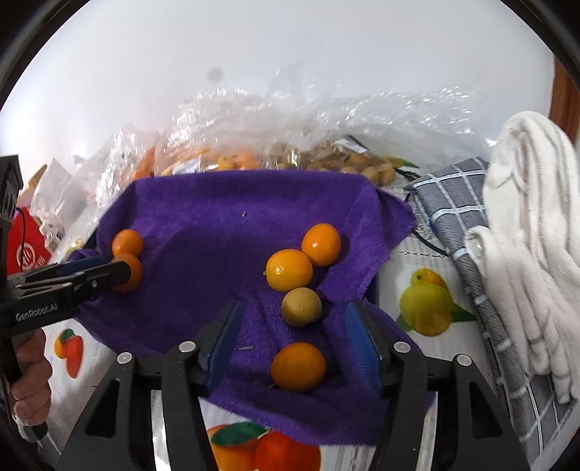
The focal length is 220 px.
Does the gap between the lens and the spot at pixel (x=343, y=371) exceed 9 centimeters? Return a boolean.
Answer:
True
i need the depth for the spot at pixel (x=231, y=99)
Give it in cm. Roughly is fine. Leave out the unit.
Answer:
25
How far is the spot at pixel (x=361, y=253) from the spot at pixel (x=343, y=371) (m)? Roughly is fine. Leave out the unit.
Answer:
0.08
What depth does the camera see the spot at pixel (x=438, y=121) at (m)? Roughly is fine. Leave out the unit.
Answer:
0.15
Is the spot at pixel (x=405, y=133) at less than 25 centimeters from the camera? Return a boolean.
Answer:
True
